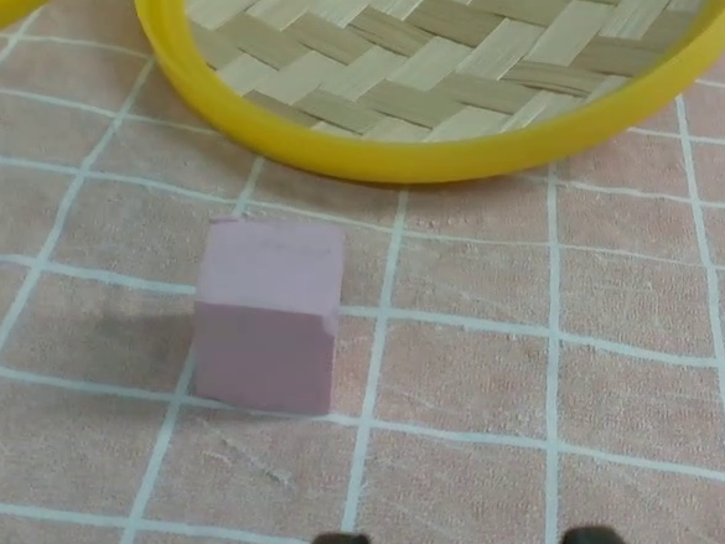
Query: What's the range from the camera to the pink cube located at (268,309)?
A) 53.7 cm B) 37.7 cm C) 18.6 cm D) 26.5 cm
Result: D
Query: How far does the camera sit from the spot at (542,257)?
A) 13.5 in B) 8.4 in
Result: A
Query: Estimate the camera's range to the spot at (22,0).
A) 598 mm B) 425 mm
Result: B
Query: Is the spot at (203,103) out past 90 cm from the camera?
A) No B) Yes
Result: A
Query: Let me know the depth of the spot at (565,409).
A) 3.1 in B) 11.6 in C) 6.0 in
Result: B
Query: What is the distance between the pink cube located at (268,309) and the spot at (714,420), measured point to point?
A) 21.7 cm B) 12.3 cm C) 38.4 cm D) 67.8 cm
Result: B
